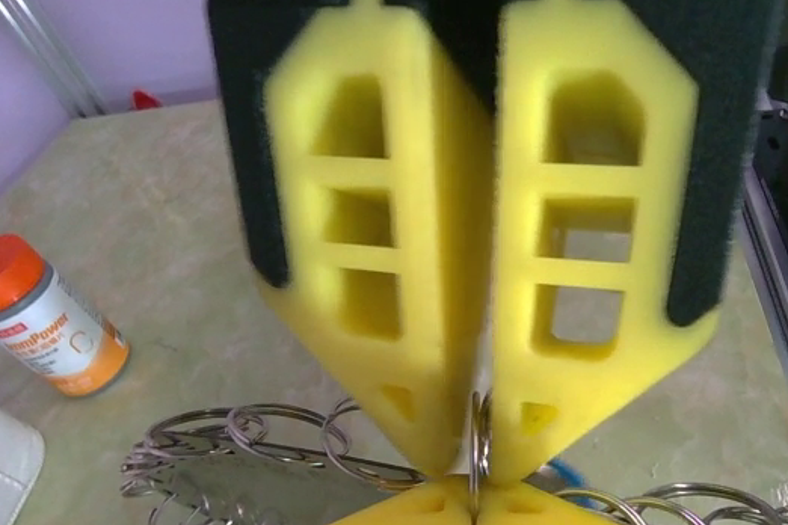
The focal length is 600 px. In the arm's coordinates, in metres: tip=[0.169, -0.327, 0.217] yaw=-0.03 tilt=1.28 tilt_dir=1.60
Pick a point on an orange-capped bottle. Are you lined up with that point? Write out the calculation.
Orange-capped bottle: pixel (46, 323)
Going straight down, the gripper lands at: (474, 469)
Gap right in the image ≈ -0.294 m
Gap up in the image ≈ 0.182 m
Image right, in the arm's axes = (cos(yaw), sin(yaw)) = (cos(-0.03), sin(-0.03)) = (1.000, -0.030)
Image up, in the arm's axes = (-sin(yaw), cos(yaw)) = (0.030, 1.000)
Move = gap right × image right + gap up × image up = -0.294 × (1.000, -0.030) + 0.182 × (0.030, 1.000) = (-0.289, 0.191) m
New position = tip + move = (0.169, -0.327) + (-0.289, 0.191) = (-0.120, -0.136) m
Distance to move = √((-0.289)² + 0.191²) = 0.346 m
Lined up (within 0.02 m)? 0.346 ≥ 0.02, so no
